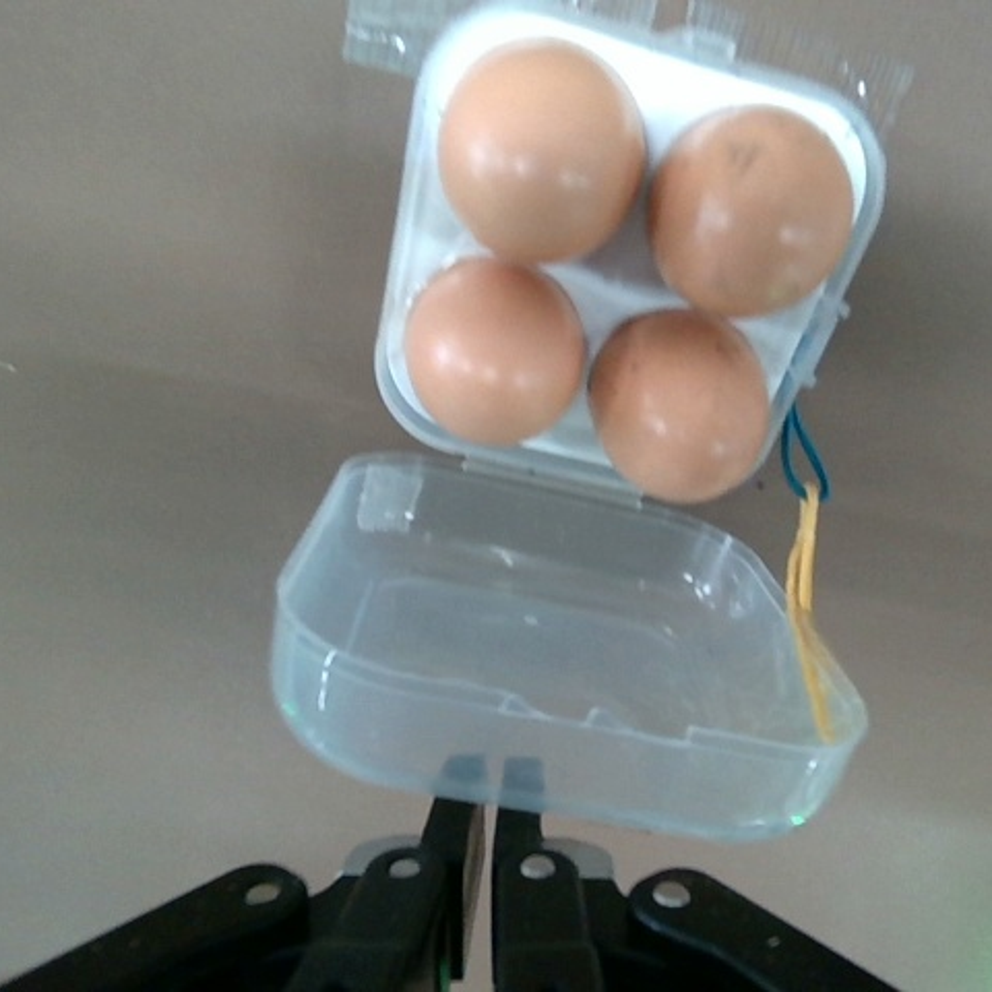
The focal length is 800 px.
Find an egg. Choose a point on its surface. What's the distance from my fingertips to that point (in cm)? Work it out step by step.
Where the fingertips would meet: at (493, 807), depth: about 16.4 cm
Egg: at (540, 143), depth: about 15.3 cm
Ahead = object depth - fingertip depth = 15.3 - 16.4 = -1.1 cm
Right of the fingertips: about 1.0 cm
Down from the fingertips: about -13.1 cm
Distance = sqrt(ahead^2 + right^2 + down^2) = sqrt((-1.1)^2 + 1.0^2 + (-13.1)^2) = 13.2 cm
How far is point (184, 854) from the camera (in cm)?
36.2
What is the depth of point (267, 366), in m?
0.23
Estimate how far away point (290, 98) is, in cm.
19.5
